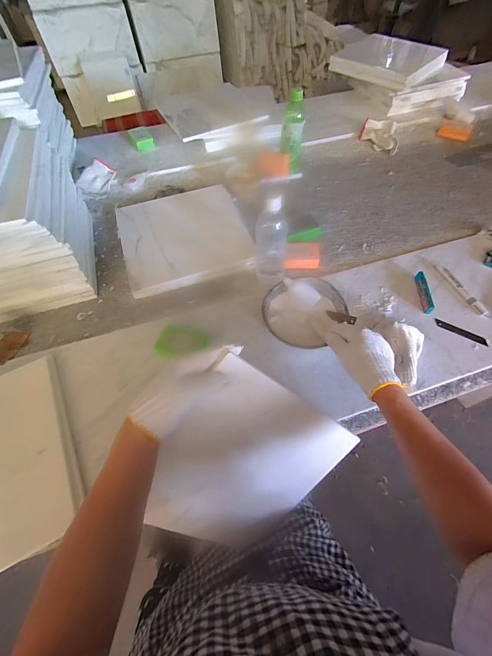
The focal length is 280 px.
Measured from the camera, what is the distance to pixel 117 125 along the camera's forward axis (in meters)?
1.32

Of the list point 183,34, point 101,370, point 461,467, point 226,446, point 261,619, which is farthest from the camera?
point 183,34

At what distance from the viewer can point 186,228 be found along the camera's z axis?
2.317ft

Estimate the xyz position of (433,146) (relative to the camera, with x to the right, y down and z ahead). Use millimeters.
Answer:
(611, -593, 907)

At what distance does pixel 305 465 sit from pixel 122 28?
2.82 m

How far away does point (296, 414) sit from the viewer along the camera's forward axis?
0.43 metres

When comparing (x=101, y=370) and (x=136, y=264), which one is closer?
(x=101, y=370)

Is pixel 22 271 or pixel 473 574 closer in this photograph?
pixel 473 574

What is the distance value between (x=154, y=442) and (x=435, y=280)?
66.3 cm

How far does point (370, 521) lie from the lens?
1088 millimetres

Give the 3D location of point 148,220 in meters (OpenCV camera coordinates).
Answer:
(-0.252, -0.279, 0.722)

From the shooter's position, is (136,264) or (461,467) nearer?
(461,467)

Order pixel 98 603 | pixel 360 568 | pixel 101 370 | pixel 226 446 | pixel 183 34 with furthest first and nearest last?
pixel 183 34 → pixel 360 568 → pixel 101 370 → pixel 226 446 → pixel 98 603

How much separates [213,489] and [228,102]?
3.866ft

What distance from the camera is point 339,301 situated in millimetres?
559

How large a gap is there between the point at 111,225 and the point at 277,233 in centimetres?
47.3

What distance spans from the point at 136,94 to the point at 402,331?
8.538ft

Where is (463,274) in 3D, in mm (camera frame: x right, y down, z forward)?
(495, -123, 633)

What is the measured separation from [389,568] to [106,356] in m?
1.21

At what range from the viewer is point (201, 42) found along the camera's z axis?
6.752ft

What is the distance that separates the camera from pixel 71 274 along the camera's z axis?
0.57 m

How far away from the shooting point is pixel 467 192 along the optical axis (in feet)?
2.65

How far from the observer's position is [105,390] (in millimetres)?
523
